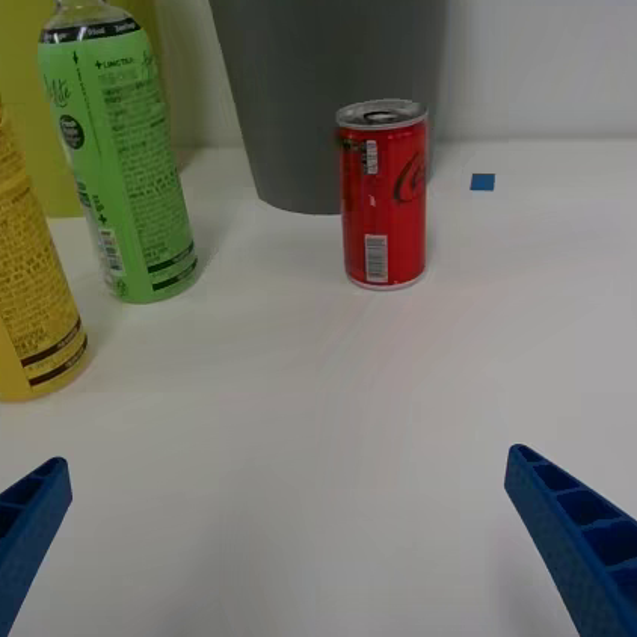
To grasp the red can at (384,196), what opening width is needed? 1.9 inches
Measure the red can at (384,196) for me, longest side. 4.4 inches
Say the depth of the gray bin at (329,24). 15.3 inches
